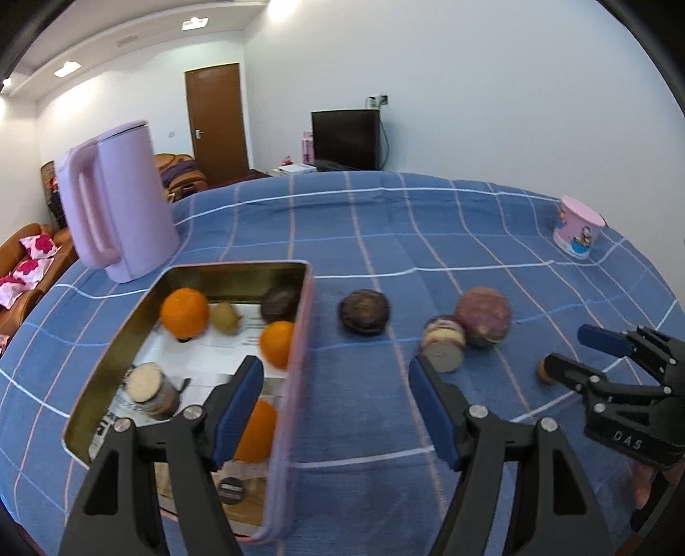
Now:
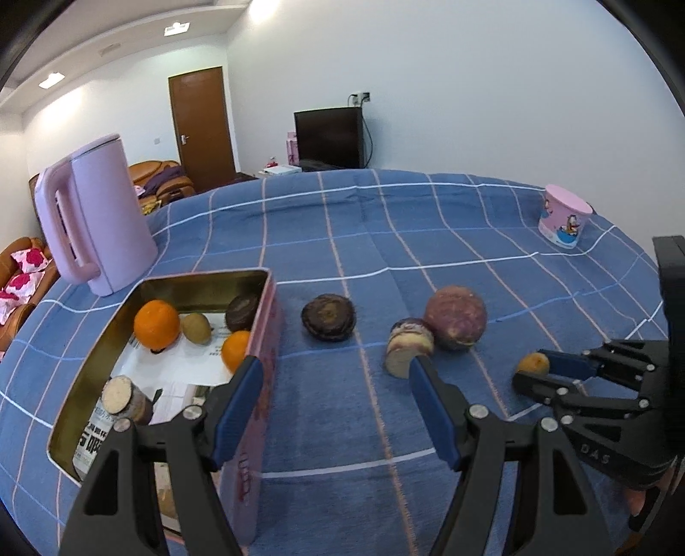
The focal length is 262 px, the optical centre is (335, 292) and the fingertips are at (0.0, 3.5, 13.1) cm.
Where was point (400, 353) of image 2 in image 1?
[436, 347]
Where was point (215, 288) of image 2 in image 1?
[247, 279]
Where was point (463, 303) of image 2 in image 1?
[492, 302]
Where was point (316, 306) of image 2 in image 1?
[353, 300]
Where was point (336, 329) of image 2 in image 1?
[373, 324]
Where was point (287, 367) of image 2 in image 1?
[323, 359]
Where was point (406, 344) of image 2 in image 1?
[441, 338]
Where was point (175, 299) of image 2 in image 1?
[203, 288]
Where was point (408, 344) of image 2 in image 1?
[443, 339]
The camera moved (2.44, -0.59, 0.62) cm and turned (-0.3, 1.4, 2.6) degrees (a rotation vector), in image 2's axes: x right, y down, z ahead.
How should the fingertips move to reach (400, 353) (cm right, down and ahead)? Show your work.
In image 1: (436, 347)
Lens distortion: too large to triangulate
Depth by eye ≈ 16.4 cm
Right of the camera ≈ 4.2 cm
Down from the camera ≈ 4.0 cm
Offset = (right, down, depth) - fingertips = (4.2, 4.0, 16.4) - (0.0, 3.5, 13.1) = (4.2, 0.5, 3.3) cm
Is that point where the fingertips would close? no
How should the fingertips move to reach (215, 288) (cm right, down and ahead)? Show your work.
In image 1: (247, 279)
Lens distortion: too large to triangulate
Depth by eye ≈ 22.0 cm
Right of the camera ≈ -10.8 cm
Down from the camera ≈ -0.4 cm
Offset = (right, down, depth) - fingertips = (-10.8, -0.4, 22.0) - (0.0, 3.5, 13.1) = (-10.8, -3.9, 8.9) cm
Is that point where the fingertips would close? no
